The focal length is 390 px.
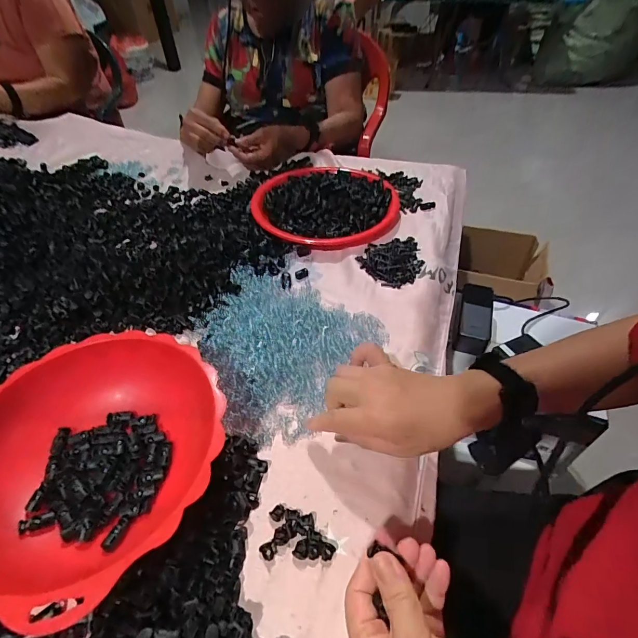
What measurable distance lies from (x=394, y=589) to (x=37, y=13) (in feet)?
4.889

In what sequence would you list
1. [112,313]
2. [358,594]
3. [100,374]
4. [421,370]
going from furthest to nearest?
[112,313], [421,370], [100,374], [358,594]

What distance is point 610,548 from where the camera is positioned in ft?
1.043

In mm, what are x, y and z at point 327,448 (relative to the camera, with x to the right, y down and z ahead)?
(8, 135, 408)

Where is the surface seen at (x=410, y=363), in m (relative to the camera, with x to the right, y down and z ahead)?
(0.113, 0.055, 0.479)

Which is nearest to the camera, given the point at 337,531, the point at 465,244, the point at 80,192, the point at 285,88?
the point at 337,531

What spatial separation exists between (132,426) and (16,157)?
88.3cm

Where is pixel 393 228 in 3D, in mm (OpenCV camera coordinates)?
(125, -152, 657)

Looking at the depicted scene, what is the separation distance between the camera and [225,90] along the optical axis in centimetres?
100.0

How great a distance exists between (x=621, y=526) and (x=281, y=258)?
19.81 inches

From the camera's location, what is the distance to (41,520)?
14.08 inches

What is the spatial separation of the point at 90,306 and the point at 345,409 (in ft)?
1.284

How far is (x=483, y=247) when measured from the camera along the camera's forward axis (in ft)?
4.093

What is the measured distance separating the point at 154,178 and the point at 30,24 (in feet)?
2.256

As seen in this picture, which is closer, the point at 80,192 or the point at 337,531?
the point at 337,531

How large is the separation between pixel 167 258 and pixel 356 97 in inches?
28.21

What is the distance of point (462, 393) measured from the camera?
35.0 cm

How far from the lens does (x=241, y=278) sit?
57.5 cm

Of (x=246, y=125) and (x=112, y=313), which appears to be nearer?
(x=112, y=313)

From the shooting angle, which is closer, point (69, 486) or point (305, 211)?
point (69, 486)

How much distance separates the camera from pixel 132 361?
43.2 centimetres

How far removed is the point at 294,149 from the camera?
2.947 feet

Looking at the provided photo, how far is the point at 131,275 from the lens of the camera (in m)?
0.543
